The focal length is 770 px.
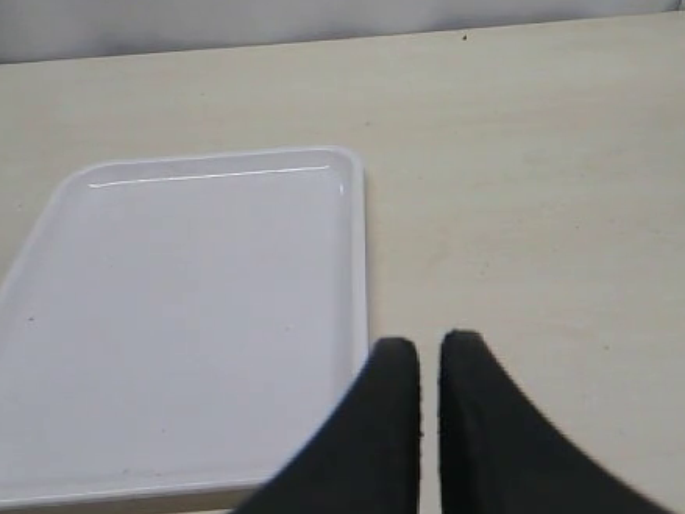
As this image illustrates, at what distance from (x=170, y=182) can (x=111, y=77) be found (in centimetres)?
20.9

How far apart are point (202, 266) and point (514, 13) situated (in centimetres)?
42.3

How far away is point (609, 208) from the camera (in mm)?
466

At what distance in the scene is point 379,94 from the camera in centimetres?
61.8

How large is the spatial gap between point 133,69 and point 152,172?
8.06 inches

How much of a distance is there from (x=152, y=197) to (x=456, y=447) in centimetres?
45.2

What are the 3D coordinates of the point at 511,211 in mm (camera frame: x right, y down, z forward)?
(105, -28, 472)

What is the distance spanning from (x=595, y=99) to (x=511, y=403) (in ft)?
1.773

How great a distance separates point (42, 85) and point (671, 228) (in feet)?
1.747

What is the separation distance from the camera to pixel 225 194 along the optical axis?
51.6cm

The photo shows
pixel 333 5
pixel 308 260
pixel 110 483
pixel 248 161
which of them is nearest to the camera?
pixel 110 483

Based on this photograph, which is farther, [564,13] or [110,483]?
[564,13]

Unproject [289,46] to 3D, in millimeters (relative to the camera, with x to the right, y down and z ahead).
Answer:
(-50, -198, 719)

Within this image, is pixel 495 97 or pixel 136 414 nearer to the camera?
pixel 136 414

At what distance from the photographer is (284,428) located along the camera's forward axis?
1.168 ft

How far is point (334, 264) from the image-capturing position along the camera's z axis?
44.6 centimetres

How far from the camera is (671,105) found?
56.3cm

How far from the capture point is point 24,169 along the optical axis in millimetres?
569

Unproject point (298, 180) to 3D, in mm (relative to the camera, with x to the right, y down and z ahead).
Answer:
(-30, -52, 522)

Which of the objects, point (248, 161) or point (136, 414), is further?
point (248, 161)

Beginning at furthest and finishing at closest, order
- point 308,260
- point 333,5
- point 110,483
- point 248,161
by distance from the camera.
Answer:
point 333,5
point 248,161
point 308,260
point 110,483

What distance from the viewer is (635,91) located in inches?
23.08

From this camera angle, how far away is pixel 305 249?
460mm
